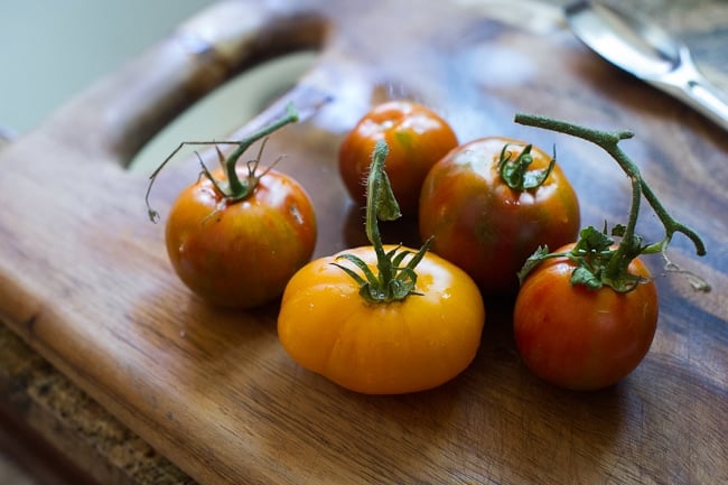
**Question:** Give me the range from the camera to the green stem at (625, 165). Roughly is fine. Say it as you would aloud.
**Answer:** Three hundred forty-one millimetres.

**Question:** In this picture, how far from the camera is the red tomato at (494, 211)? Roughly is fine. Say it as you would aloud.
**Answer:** Three hundred seventy-five millimetres.

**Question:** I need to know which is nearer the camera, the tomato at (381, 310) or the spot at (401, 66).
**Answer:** The tomato at (381, 310).

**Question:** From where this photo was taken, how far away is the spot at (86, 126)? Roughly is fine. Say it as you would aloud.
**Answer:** Four hundred ninety-four millimetres.

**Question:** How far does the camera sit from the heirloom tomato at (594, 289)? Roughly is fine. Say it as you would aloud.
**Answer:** Three hundred forty-seven millimetres.

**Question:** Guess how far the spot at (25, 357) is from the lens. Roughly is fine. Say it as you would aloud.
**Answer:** Four hundred thirty-three millimetres.

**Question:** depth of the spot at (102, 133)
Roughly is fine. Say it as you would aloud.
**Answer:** Four hundred ninety millimetres.

